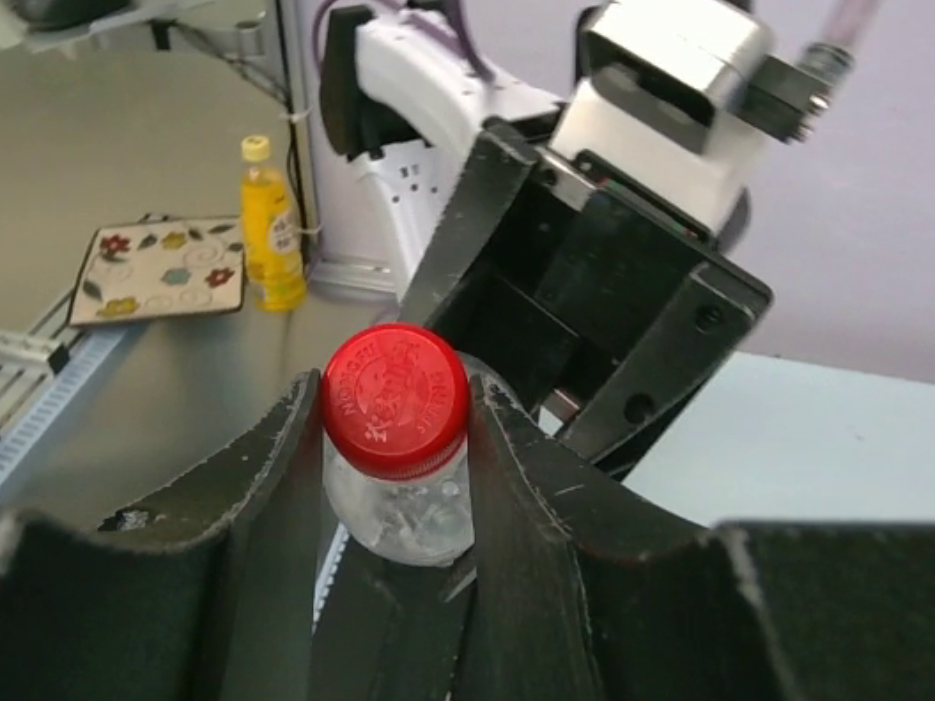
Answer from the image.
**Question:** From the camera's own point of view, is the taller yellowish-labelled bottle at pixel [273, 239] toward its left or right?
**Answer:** left

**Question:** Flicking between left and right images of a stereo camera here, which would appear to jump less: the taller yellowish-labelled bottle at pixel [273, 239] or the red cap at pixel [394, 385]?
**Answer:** the taller yellowish-labelled bottle

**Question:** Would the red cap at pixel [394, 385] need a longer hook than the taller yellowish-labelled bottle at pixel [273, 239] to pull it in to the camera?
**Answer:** no

